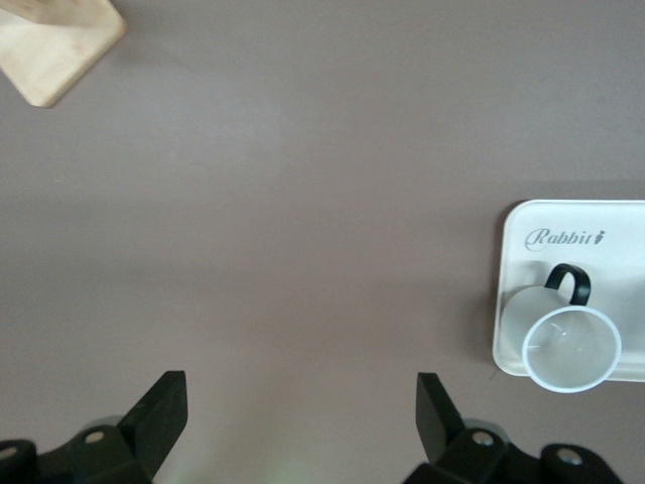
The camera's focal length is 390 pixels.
**Question:** Point to the tray.
**Answer:** [615, 264]

**Question:** Give a pixel on the cup, and its distance along the optical axis in centimetres.
**Answer:** [569, 346], 45.9 centimeters

